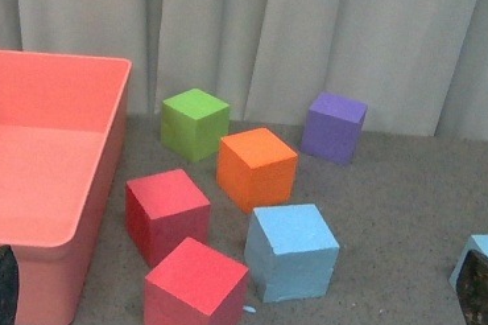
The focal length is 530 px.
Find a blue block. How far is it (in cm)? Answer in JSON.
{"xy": [289, 247], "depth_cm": 43.2}
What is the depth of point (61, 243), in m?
0.36
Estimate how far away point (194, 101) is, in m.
0.65
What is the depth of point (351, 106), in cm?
65.2
